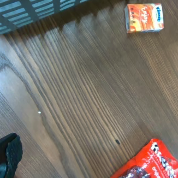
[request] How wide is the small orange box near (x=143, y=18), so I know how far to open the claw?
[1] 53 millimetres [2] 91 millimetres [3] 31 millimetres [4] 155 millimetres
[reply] [1]
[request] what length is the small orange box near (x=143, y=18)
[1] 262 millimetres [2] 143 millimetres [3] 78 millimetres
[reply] [3]
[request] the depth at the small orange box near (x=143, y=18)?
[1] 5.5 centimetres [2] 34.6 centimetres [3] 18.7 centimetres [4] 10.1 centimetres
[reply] [2]
